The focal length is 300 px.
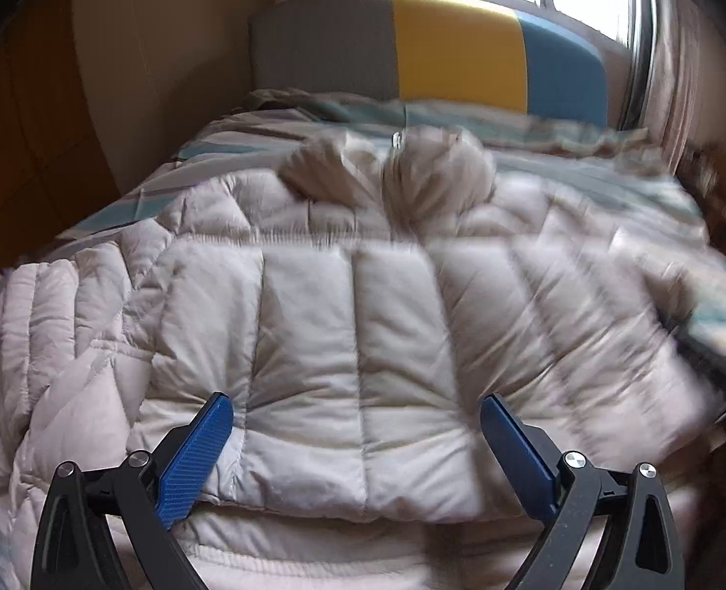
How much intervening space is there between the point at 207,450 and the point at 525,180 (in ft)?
0.870

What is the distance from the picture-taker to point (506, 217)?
0.185 meters

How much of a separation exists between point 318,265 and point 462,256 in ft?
0.239

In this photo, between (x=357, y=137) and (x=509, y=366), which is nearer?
(x=509, y=366)

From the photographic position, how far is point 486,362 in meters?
0.110

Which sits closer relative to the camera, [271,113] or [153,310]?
[153,310]

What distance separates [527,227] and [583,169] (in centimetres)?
51.0

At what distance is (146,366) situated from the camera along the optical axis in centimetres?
10.5

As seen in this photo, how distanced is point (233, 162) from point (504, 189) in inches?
14.25

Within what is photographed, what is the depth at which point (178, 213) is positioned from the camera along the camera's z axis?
0.182 meters

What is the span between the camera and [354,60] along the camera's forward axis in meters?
0.598

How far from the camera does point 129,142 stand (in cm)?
95.4

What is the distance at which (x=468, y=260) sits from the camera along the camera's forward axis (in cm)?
14.6

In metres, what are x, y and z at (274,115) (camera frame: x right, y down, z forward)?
(-0.187, -0.388, 0.550)

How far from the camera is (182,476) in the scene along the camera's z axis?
0.203 feet

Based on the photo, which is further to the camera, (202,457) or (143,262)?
(143,262)

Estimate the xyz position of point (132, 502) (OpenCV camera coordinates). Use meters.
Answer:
(-0.052, 0.046, 0.041)

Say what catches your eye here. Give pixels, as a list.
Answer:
- large beige quilted puffer jacket (338, 299)
- wall (151, 83)
